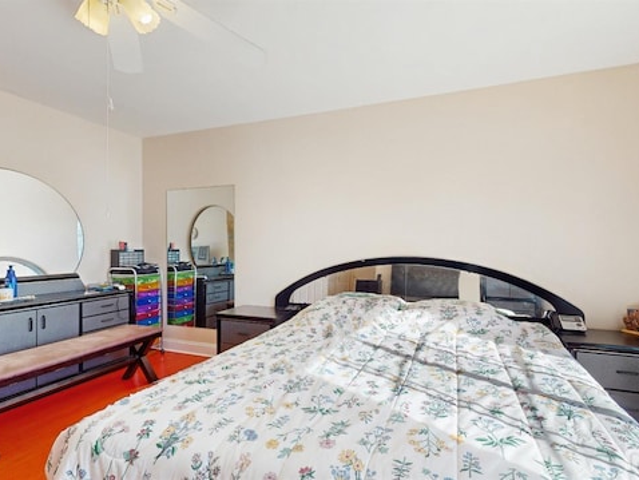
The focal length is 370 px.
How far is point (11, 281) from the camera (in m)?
3.058
